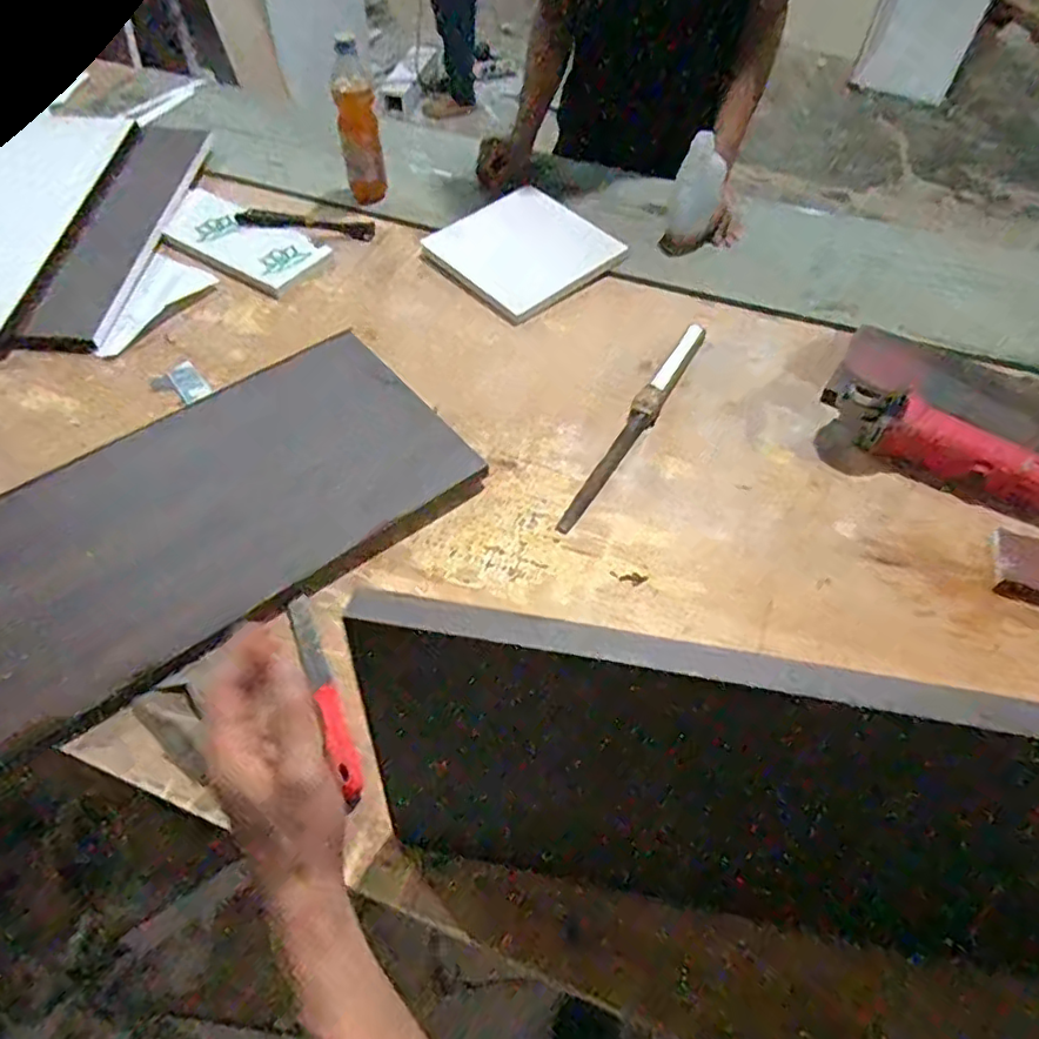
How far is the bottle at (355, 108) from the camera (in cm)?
107.8
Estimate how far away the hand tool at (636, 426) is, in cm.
87.4
